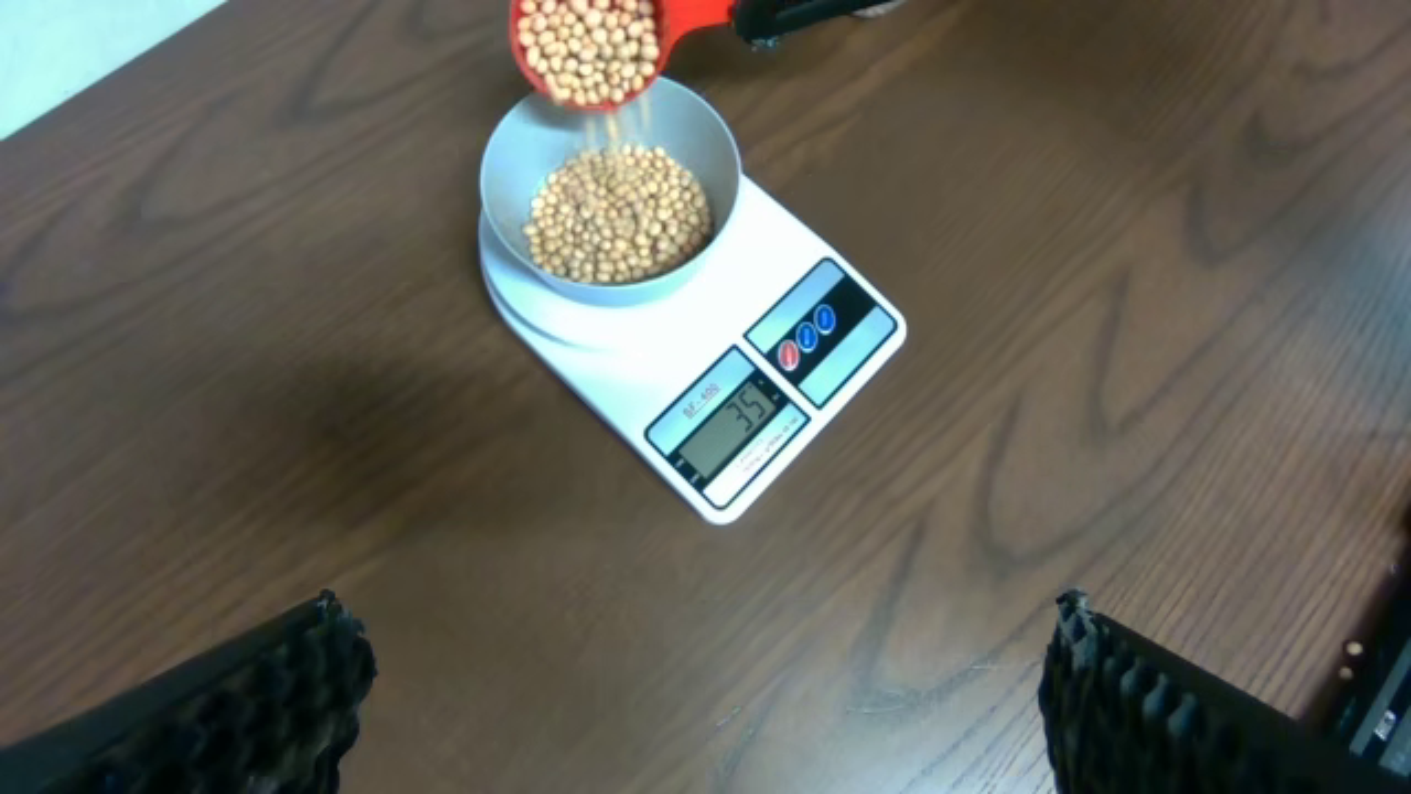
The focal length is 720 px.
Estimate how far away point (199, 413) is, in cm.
36.9
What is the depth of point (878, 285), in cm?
41.0
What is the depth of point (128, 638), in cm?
33.3
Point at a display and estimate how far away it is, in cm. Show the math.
Position in the image: (746, 409)
Endpoints: (693, 465), (764, 393)
Size in pixels = √((764 - 693)² + (465 - 393)²) = 101 px
True size ≈ 5.2 cm
Distance from the camera = focal length · true size / size in pixels = 720 · 5.2 / 101 = 37.1 cm
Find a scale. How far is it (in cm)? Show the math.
Position in the image: (717, 371)
Endpoints: (580, 398), (772, 200)
Size in pixels = √((772 - 580)² + (398 - 200)²) = 276 px
True size ≈ 15.2 cm
Distance from the camera = focal length · true size / size in pixels = 720 · 15.2 / 276 = 39.7 cm
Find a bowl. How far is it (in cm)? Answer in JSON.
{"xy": [541, 133], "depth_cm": 35.4}
